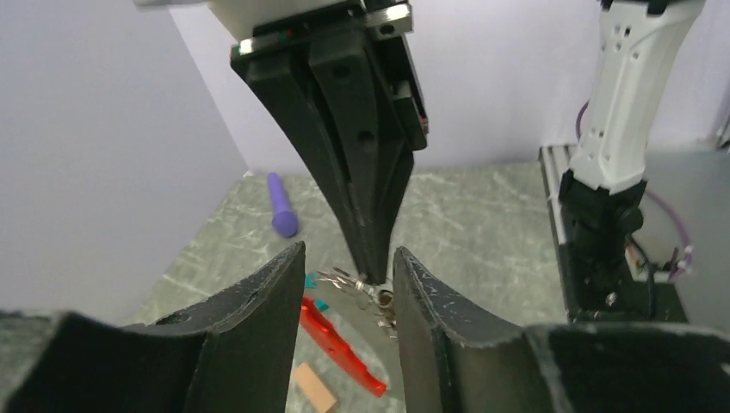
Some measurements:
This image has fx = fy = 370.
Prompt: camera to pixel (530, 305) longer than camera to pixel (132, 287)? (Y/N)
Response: N

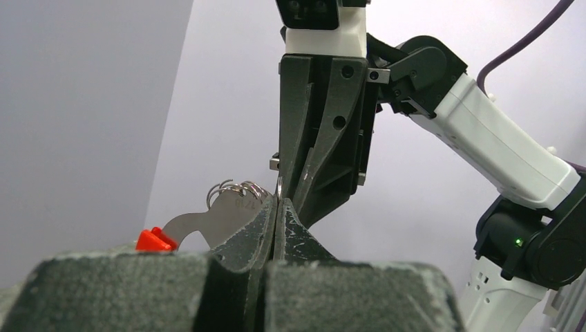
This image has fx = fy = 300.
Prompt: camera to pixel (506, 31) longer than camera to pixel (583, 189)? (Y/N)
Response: Y

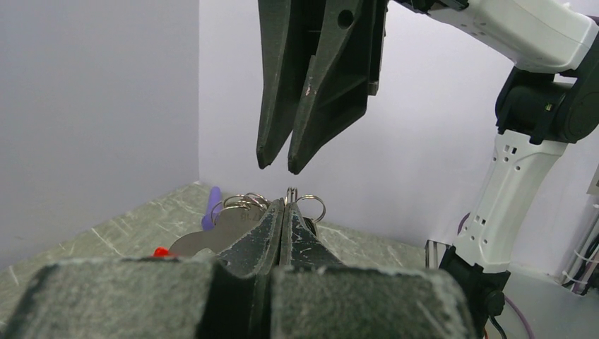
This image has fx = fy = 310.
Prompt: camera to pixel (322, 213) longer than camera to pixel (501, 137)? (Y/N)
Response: Y

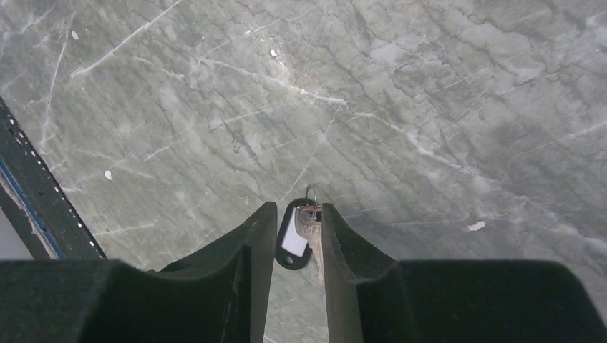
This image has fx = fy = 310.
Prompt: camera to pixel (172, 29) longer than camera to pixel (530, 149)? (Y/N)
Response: Y

